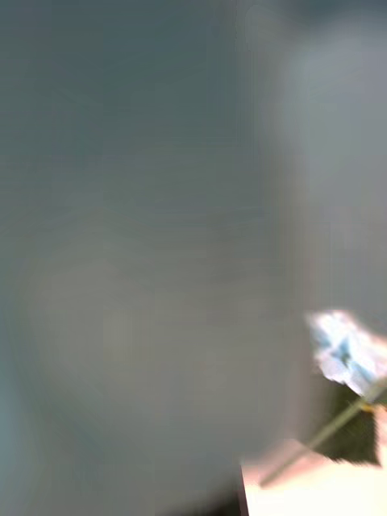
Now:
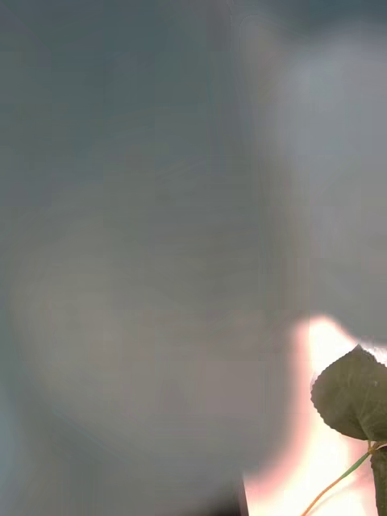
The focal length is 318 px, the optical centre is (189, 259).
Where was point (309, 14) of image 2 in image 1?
out of view
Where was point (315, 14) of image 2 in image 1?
out of view
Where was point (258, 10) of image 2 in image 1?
out of view
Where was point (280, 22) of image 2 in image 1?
out of view
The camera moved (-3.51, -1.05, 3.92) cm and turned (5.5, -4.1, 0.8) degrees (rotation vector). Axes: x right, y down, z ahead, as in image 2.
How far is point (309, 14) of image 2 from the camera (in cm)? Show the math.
In image 1: out of view, so can't triangulate
Estimated depth: about 44.2 cm
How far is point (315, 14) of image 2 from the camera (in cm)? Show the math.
In image 1: out of view, so can't triangulate
Estimated depth: about 44.2 cm
